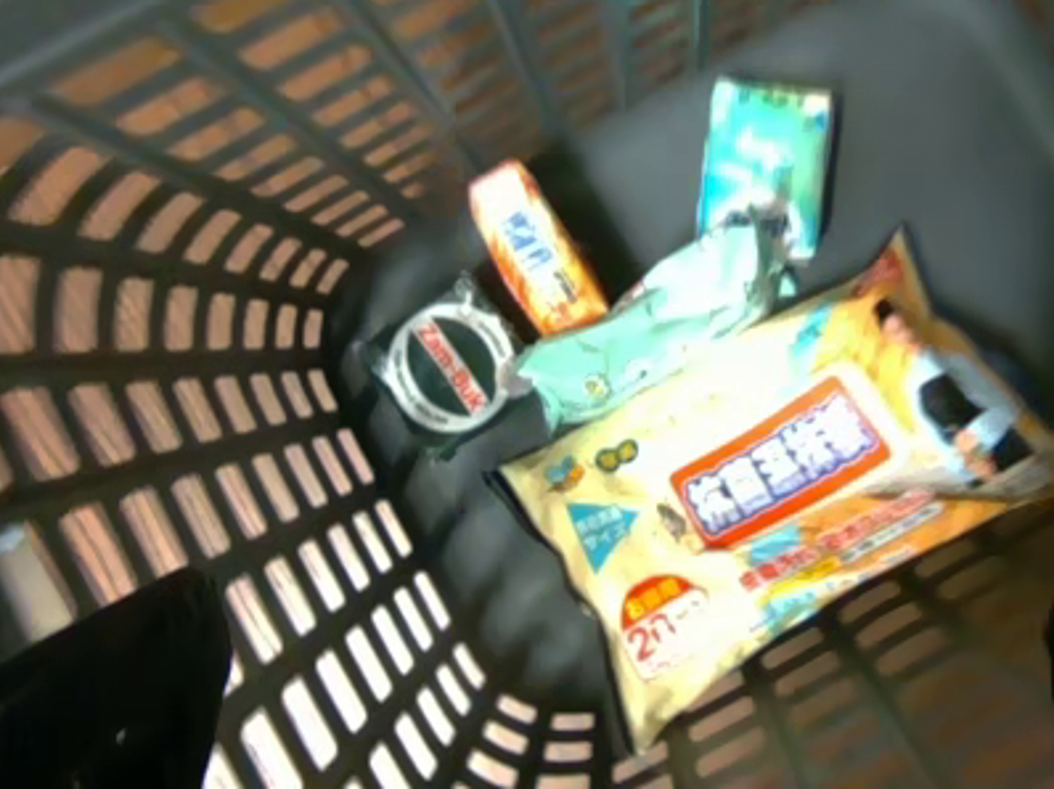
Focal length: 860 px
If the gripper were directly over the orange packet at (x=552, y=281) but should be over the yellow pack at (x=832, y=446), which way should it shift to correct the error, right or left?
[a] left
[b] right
b
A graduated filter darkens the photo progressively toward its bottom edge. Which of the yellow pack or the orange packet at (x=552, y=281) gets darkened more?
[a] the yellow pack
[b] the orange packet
a
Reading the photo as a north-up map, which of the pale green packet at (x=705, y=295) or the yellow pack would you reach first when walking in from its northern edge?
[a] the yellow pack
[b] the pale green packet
b
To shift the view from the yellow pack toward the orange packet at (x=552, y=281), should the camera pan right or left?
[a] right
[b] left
b
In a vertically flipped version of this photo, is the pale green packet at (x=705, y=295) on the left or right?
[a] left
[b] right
b
